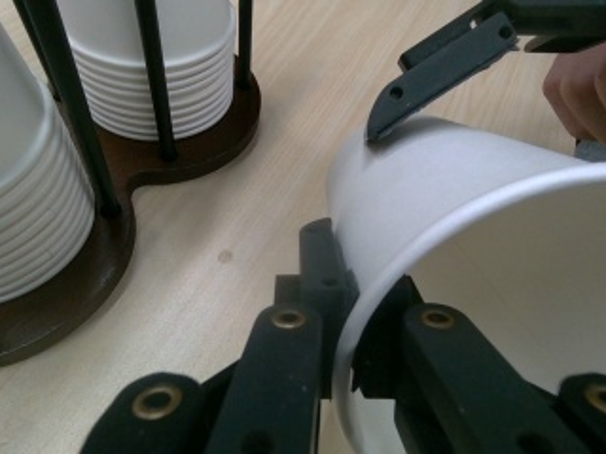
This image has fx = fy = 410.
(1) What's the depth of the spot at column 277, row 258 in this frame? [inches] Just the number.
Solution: 7.3
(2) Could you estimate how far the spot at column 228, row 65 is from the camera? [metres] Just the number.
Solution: 0.193
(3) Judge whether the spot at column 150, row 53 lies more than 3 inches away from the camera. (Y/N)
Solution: Y
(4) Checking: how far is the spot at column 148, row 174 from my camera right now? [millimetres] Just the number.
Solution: 187
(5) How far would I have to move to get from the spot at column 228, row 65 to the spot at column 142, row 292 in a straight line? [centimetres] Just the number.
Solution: 11.1
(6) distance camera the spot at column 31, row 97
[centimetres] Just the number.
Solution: 11.7
